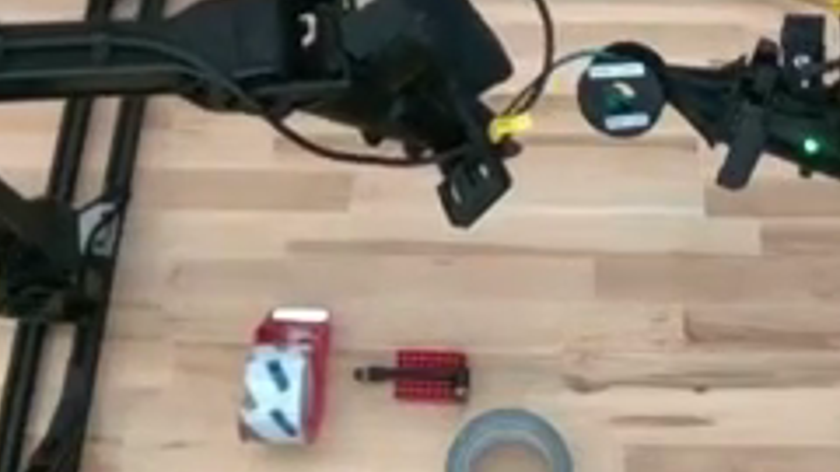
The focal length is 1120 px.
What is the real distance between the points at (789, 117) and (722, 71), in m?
0.066
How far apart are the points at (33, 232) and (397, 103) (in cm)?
34.1
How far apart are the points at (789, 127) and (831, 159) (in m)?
0.040
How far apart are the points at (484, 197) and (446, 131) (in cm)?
6.6
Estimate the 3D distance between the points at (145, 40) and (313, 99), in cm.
10.9
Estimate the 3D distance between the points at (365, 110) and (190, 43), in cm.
13.0
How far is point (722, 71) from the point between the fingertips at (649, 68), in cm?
5.7
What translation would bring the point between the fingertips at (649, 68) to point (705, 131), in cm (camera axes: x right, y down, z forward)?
4.2, 5.0, -1.5
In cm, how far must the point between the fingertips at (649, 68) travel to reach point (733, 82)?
7.5
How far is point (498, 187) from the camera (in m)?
0.795
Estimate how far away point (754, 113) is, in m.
0.782
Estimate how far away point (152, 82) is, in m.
0.704
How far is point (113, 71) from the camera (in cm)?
68.5
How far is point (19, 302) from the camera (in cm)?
93.4
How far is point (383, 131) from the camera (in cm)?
80.8
